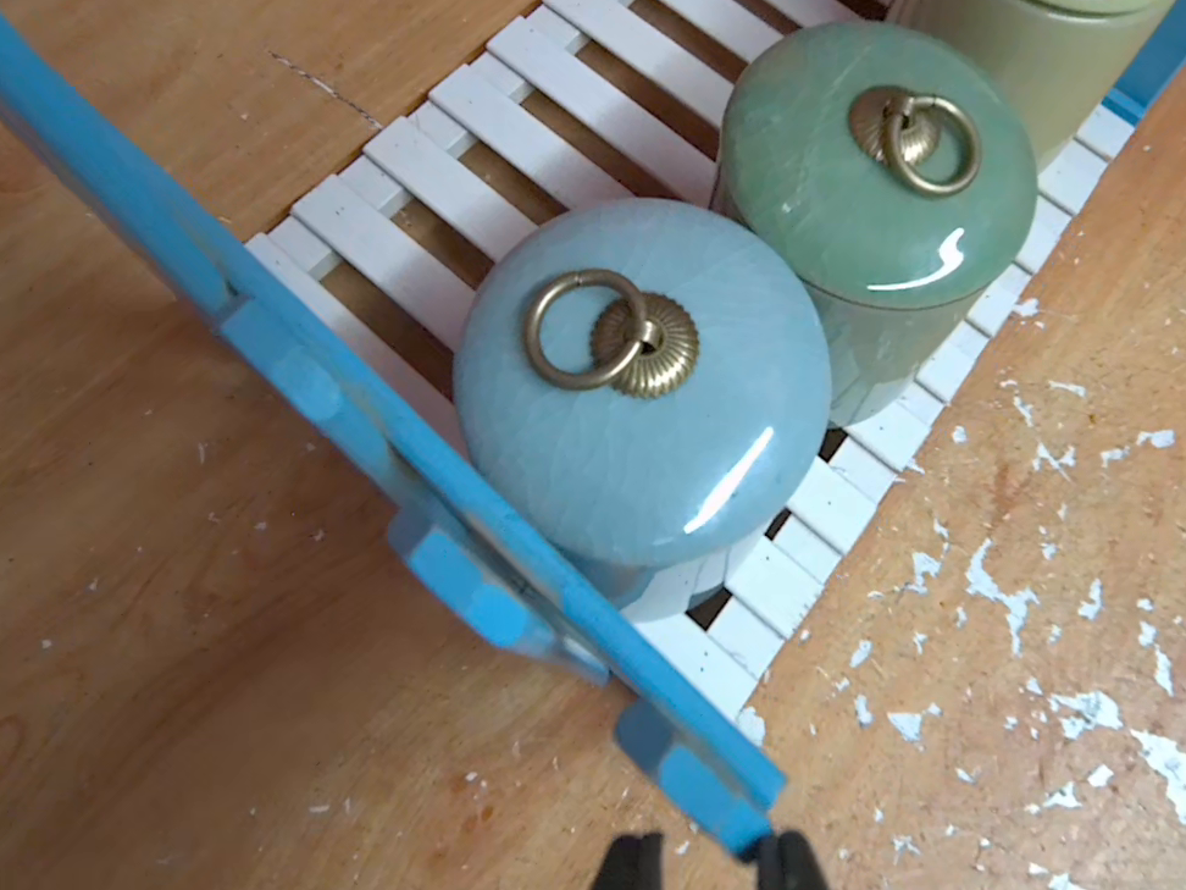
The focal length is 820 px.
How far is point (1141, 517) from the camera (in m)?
0.285
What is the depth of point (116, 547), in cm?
25.0
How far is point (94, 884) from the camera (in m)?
0.219
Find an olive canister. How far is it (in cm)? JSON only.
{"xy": [880, 171], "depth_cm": 19.0}
